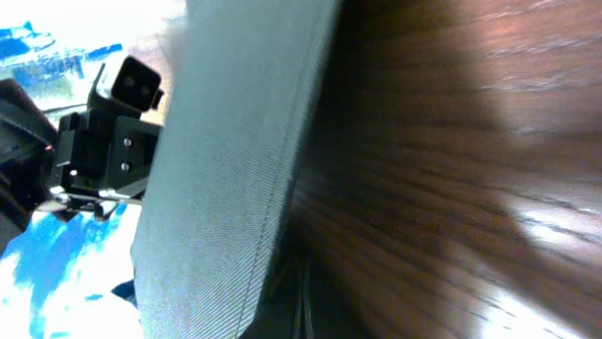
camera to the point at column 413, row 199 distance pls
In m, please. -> It's about 0.091 m away.
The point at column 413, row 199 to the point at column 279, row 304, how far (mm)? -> roughly 50 mm
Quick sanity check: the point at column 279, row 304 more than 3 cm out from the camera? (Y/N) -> Y
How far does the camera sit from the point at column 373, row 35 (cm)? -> The point at column 373, row 35 sits about 9.1 cm away.
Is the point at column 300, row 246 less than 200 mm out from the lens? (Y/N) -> Y
